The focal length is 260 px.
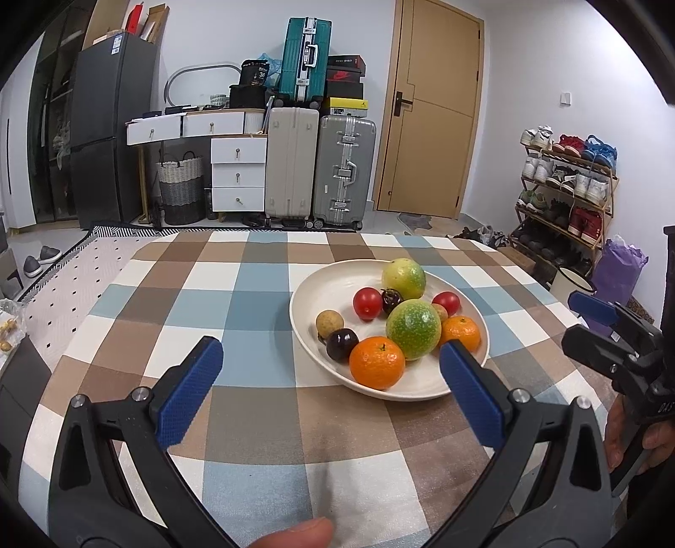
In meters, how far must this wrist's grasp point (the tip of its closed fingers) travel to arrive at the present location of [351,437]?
0.091

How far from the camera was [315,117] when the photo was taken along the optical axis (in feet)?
4.884

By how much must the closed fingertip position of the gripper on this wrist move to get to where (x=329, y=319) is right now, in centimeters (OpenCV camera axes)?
(0.0, 1.3, 9.5)

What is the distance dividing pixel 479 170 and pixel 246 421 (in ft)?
10.406

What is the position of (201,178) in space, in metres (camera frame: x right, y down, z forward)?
(-0.938, -0.627, 1.648)

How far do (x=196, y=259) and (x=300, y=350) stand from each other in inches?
8.62

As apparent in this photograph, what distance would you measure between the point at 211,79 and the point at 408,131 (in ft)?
6.299

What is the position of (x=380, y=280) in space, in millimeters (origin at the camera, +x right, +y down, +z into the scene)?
(64, 20, 327)

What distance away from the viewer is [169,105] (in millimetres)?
1668

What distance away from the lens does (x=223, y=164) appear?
5.097 feet

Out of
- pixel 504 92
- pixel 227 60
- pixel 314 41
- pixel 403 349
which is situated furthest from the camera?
pixel 504 92

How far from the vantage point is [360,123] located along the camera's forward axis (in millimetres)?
1521

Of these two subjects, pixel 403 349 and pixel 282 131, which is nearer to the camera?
pixel 403 349

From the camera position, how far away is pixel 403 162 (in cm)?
240.6

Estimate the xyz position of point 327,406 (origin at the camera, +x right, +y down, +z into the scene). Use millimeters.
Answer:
(-2, 107, 175)

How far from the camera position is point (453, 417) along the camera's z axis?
0.165 meters

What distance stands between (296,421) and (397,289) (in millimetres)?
172

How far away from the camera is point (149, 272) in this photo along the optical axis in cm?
29.8

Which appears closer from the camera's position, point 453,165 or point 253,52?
point 253,52

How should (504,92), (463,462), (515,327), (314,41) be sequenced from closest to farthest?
(463,462) → (515,327) → (314,41) → (504,92)

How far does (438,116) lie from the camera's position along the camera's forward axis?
2203mm

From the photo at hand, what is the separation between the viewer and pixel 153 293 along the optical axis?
26.1cm

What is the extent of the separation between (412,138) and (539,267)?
1.728 m

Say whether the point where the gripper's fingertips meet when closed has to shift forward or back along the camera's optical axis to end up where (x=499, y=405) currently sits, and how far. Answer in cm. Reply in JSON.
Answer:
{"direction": "back", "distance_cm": 7.3}

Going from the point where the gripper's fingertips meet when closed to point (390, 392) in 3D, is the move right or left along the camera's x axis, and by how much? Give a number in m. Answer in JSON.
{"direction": "right", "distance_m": 0.048}

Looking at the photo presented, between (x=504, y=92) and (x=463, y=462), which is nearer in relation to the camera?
(x=463, y=462)

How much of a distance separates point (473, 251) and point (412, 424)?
1.378 feet
